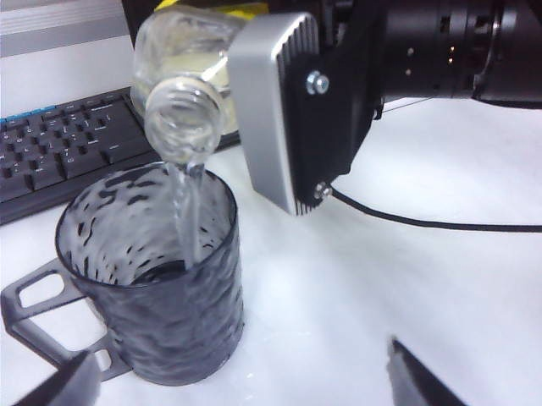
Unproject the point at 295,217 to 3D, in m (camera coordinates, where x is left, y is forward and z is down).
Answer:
(-0.014, 0.301, 0.011)

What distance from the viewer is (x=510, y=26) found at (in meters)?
0.150

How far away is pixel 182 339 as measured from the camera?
178 millimetres

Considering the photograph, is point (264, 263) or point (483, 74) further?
point (264, 263)

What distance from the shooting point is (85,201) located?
182 mm

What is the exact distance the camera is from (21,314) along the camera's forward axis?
0.151 meters

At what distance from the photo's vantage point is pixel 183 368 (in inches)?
7.74

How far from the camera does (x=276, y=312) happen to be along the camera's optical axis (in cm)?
24.2

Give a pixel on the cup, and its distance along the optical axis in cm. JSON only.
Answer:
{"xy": [157, 288], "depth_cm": 14.6}

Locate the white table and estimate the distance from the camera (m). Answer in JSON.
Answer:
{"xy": [382, 278], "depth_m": 0.261}

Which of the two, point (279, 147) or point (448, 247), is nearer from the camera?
point (279, 147)

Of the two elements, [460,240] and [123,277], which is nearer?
[123,277]

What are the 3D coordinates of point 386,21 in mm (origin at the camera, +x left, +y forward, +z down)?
(-44, 157, -74)

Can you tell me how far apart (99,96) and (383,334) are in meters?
0.348

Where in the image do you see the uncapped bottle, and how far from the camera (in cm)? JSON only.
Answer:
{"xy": [182, 85], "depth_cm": 14.0}

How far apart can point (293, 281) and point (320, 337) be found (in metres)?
0.042

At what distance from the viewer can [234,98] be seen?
0.133m

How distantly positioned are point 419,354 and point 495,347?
46 millimetres

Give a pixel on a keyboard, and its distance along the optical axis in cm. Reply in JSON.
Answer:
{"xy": [59, 152], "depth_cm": 32.4}

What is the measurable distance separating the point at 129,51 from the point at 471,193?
0.355 m

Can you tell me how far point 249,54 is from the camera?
0.115 m
